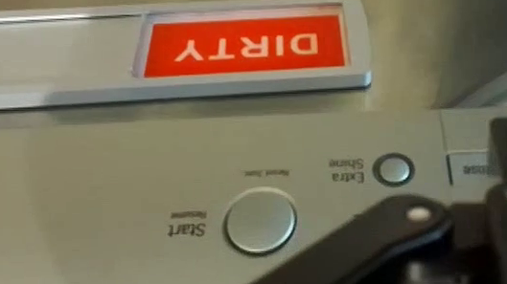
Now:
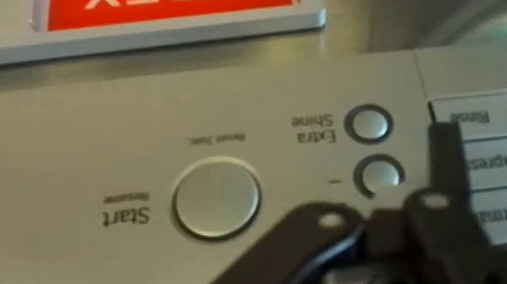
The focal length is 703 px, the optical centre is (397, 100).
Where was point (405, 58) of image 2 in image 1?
[432, 116]
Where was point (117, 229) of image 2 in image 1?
[178, 239]
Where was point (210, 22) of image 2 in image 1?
[274, 77]
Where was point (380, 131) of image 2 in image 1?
[402, 176]
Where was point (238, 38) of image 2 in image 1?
[295, 92]
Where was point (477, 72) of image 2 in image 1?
hidden
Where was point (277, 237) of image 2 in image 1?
on the gripper
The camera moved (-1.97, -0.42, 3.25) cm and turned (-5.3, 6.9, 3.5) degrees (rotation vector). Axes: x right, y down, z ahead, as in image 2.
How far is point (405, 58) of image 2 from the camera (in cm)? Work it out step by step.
In image 1: (432, 116)
Lens distortion: small
Corrected for the turn = (432, 116) rotated by (5.3, -6.9, -3.5) degrees = (346, 51)
Shift in x = 346 - 405 = -59 px
Pixels from centre = 346 - 397 = -51 px
Depth = (focal length * move right - pixels from centre * move ahead) / shift = (703 * (-1.97) - (-51) * 3.25) / (-59) = (-1384.91 - (-165.75)) / (-59) = -1219.16 / (-59) = 20.7 cm
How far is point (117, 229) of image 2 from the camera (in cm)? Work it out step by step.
In image 1: (178, 239)
Lens distortion: small
Corrected for the turn = (178, 239) rotated by (5.3, -6.9, -3.5) degrees = (93, 193)
Shift in y = 193 - 229 = -36 px
Pixels from centre = 193 - 100 = 93 px
Depth = (focal length * move down - pixels from centre * move ahead) / shift = (703 * (-0.42) - 93 * 3.25) / (-36) = (-295.26 - 302.25) / (-36) = -597.51 / (-36) = 16.6 cm
